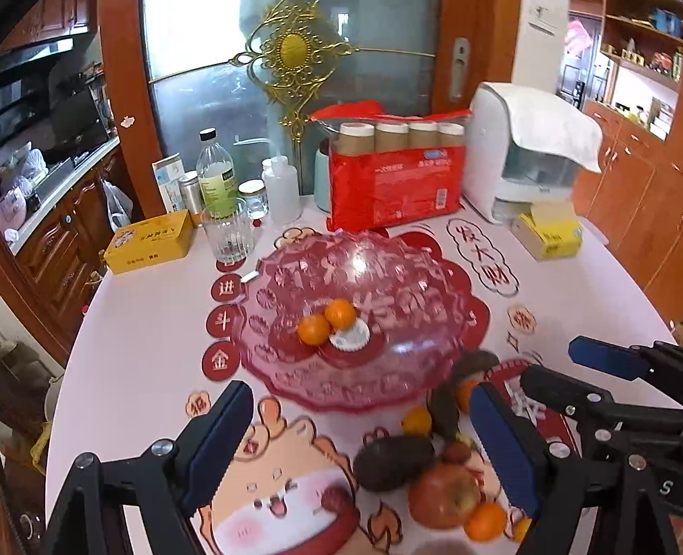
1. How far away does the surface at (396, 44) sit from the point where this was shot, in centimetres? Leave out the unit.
49.7
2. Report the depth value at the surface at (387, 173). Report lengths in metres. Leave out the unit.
0.492
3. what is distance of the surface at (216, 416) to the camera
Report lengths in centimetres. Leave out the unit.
8.4
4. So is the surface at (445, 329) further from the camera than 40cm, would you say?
no
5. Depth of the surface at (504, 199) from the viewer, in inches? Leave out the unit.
21.1
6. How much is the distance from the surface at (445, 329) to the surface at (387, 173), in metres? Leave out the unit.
0.285
